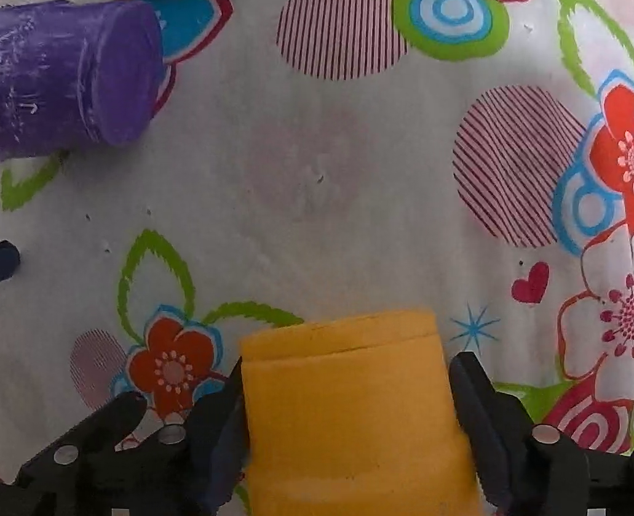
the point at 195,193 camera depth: 132 mm
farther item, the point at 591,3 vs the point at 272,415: the point at 591,3
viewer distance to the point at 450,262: 122 mm
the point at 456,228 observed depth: 122 mm
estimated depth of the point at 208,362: 131 mm
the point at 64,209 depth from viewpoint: 139 mm
